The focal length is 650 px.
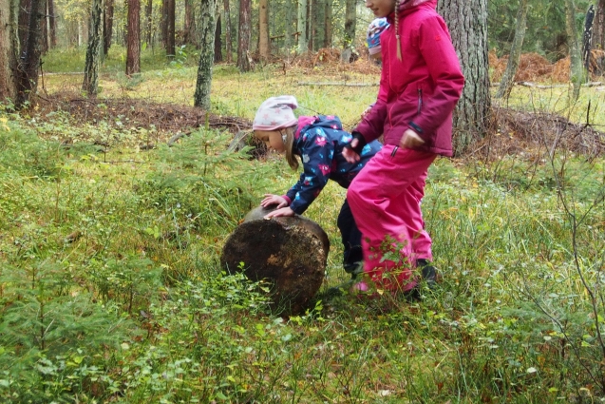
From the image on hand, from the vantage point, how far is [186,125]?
9.68 meters

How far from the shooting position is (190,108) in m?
10.9

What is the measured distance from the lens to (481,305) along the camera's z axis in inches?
168

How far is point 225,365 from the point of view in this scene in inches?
133

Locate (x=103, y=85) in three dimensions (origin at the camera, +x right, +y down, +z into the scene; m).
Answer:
(-5.13, -3.00, 16.19)

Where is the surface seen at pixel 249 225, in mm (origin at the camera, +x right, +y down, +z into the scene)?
(-366, 160, 4428)

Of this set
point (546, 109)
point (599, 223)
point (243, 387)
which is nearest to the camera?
point (243, 387)

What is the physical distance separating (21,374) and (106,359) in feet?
2.10

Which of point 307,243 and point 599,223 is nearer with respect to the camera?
point 307,243

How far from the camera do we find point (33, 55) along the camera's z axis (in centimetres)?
1071

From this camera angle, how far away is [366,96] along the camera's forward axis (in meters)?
14.4

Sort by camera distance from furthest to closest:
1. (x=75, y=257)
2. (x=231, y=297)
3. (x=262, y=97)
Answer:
(x=262, y=97)
(x=75, y=257)
(x=231, y=297)

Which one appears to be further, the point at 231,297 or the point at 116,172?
the point at 116,172

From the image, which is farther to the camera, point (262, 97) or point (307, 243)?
point (262, 97)

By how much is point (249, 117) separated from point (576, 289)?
708 cm

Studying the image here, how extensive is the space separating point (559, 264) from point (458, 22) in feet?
13.6

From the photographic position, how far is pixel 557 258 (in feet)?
16.7

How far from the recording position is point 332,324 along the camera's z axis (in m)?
4.15

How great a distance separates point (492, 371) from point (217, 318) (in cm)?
154

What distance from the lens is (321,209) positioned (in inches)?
245

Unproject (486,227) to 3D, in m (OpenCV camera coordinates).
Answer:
(1.39, 0.19, 5.08)

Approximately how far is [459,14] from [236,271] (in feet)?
16.9

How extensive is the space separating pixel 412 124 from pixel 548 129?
5.92m
